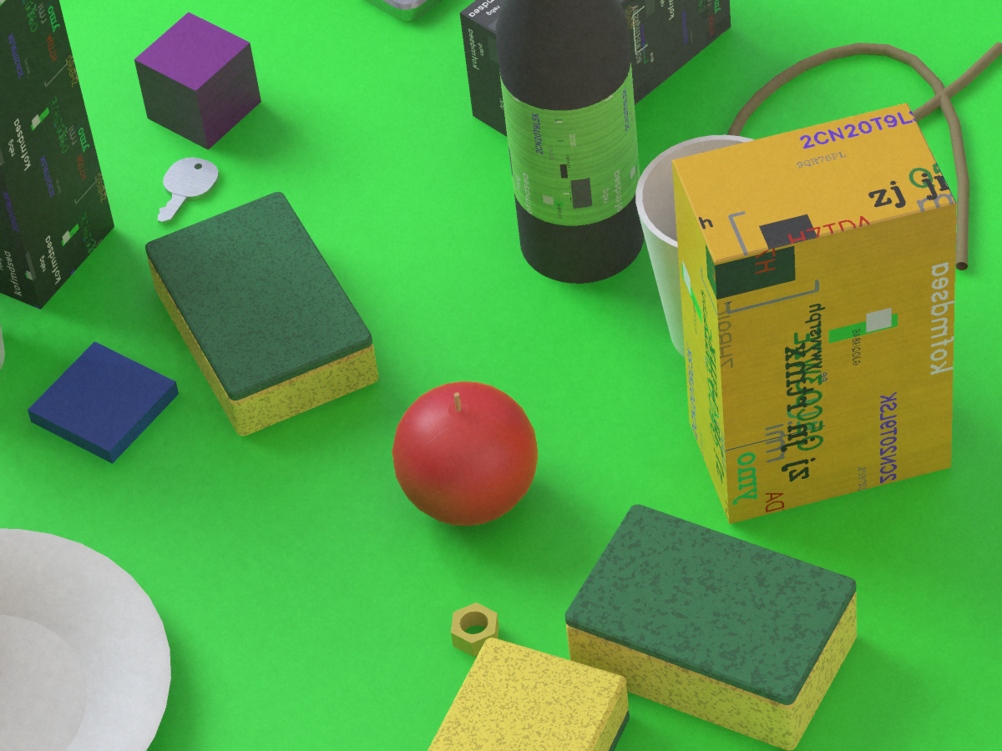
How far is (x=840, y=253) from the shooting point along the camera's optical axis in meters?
1.410

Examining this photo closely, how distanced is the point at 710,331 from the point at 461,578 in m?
0.167

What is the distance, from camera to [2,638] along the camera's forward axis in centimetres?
151.0

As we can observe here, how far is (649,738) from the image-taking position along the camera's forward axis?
1.451 m

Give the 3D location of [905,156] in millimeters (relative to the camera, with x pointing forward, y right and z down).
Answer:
(1424, 168, -91)

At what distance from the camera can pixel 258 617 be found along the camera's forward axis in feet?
4.958

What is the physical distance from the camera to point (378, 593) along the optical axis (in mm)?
1514

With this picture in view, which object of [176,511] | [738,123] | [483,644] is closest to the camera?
[483,644]

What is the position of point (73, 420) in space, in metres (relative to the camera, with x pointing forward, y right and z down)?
(1.585, -0.198, 0.021)

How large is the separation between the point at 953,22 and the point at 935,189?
332 millimetres

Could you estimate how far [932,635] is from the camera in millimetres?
1473

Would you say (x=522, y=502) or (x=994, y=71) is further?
(x=994, y=71)

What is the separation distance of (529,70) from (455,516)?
20.2 cm

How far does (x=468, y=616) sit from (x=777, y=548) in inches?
5.55

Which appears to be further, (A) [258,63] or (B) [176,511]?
(A) [258,63]

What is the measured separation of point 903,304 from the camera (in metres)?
1.443

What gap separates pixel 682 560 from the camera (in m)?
1.462

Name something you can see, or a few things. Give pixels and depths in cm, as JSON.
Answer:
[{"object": "nut", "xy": [471, 619], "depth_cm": 149.4}, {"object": "tile", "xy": [103, 402], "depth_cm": 159.1}]
